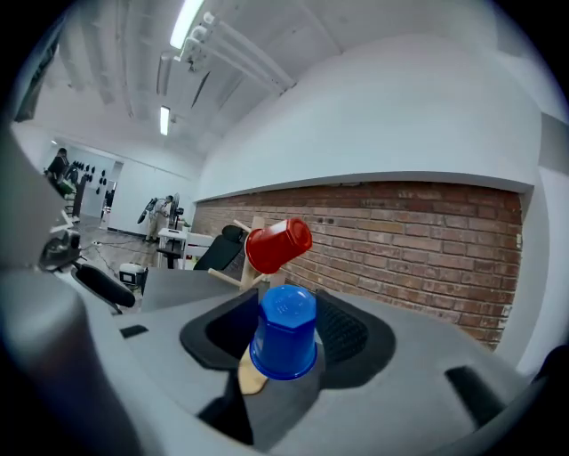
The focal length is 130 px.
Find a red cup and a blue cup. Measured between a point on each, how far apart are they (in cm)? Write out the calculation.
Red cup: pixel (269, 248), depth ≈ 17.2 cm
Blue cup: pixel (281, 337), depth ≈ 8.4 cm
Offset across the image ≈ 5.9 cm
Depth offset = 17.2 - 8.4 = 8.8 cm
Distance = sqrt(offset across the image^2 + depth offset^2) = sqrt(5.9^2 + 8.8^2) = 10.6 cm
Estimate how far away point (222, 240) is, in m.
1.323
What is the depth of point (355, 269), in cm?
63.3
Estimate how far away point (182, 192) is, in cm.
370.0
